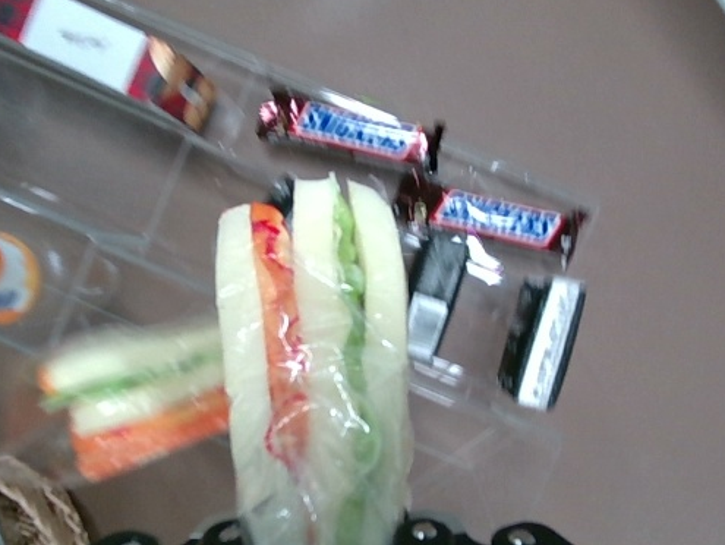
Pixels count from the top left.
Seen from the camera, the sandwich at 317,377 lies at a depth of 5.0 inches.
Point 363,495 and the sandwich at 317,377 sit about 1.1 inches from each other.
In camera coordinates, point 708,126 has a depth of 18.0 inches.
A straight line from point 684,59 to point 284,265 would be 18.1 inches long.
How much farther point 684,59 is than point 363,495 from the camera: 13.5 inches.
